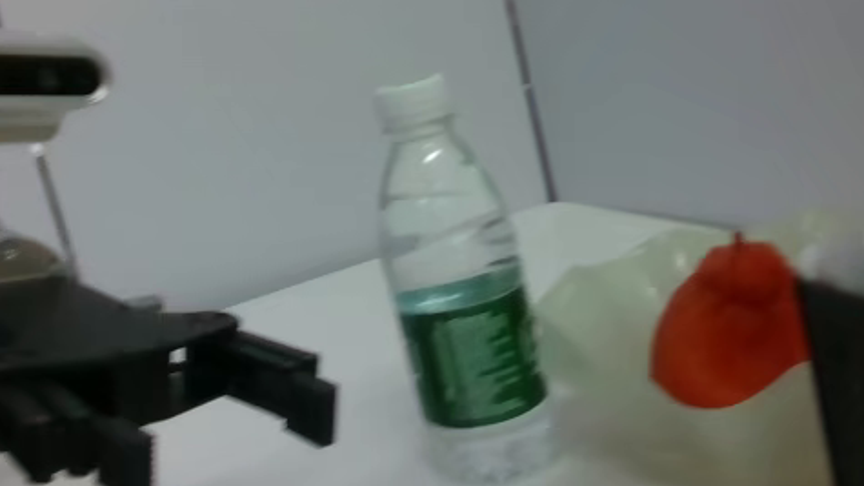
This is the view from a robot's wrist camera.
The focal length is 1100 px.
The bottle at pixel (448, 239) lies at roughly 46.3 cm from the camera.
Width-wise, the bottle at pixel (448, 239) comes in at 5.7 cm.
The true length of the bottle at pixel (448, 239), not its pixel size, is 17.6 cm.
